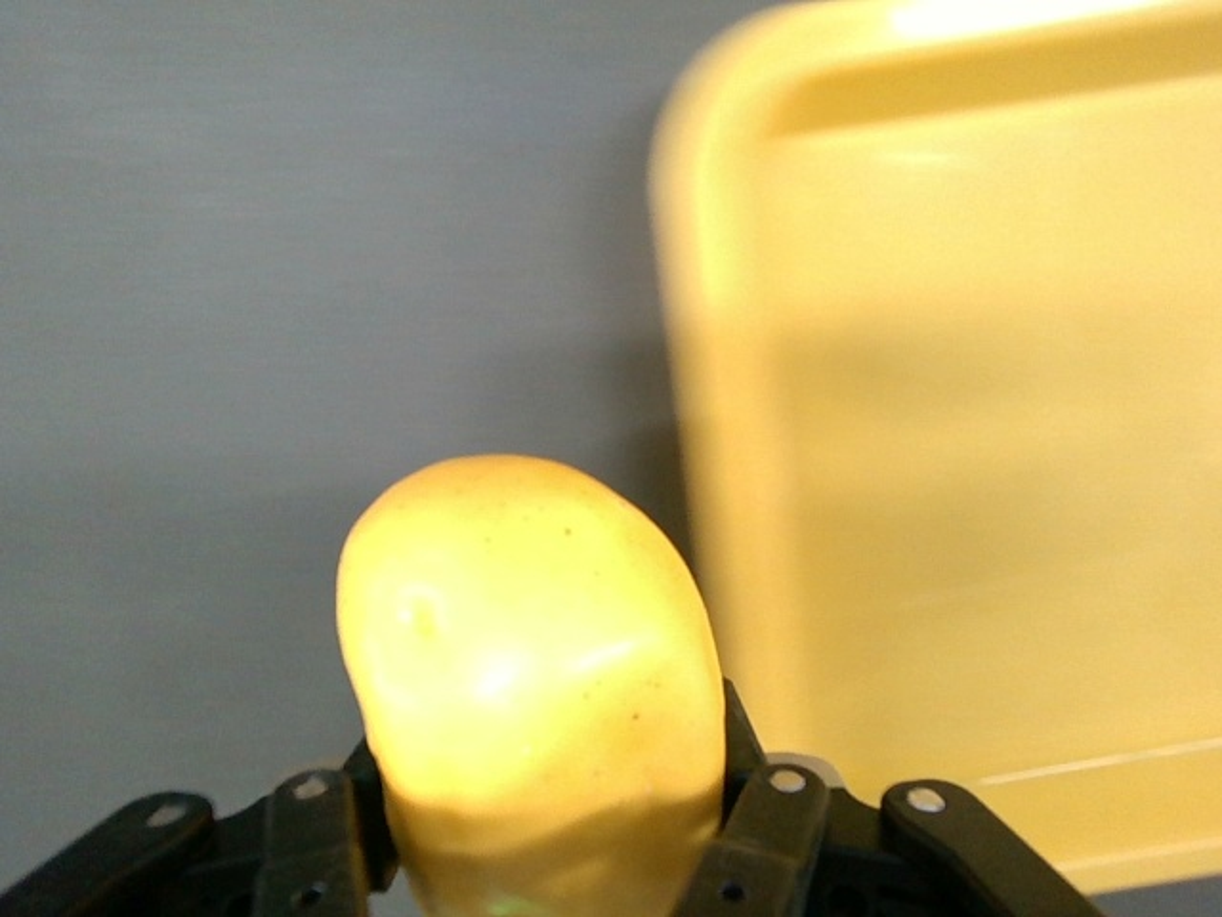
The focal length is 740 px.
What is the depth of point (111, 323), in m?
0.192
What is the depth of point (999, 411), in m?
0.205
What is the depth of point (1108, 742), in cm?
23.5
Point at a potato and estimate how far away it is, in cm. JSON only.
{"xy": [527, 640], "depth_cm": 11.0}
